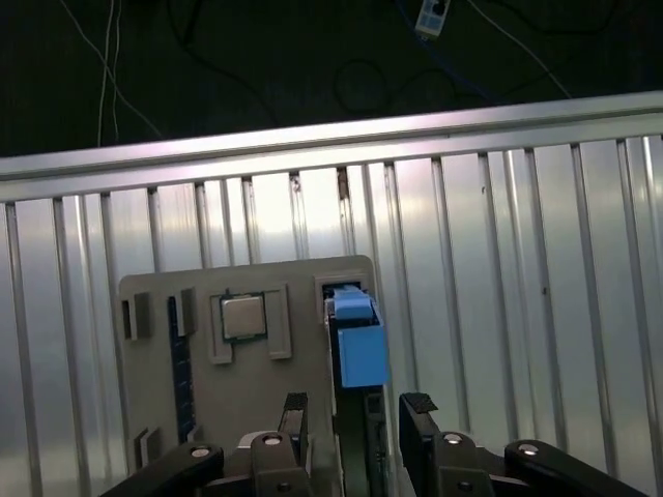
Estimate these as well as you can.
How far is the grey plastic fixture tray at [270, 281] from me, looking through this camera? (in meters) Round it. 0.33
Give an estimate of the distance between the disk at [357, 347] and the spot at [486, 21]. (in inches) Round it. 52
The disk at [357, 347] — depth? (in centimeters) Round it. 18
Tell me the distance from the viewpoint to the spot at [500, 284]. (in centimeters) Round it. 35
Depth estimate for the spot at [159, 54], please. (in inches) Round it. 47
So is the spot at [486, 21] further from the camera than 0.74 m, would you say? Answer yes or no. yes
